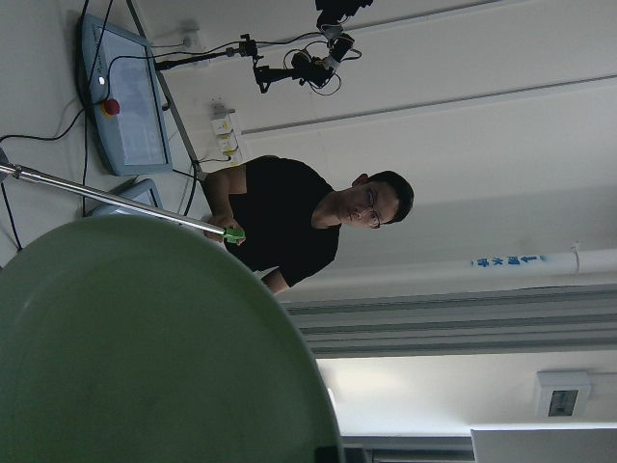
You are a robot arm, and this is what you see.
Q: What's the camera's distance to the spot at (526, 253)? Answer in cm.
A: Its depth is about 255.7 cm.
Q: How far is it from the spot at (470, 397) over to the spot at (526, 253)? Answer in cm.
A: About 88.2 cm apart.
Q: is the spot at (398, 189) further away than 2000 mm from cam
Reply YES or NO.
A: NO.
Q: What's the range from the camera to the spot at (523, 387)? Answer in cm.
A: About 242.3 cm from the camera.
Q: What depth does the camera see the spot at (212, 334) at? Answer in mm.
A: The spot at (212, 334) sits about 211 mm away.
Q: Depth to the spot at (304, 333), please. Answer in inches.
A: It's roughly 18.5 in from the lens.
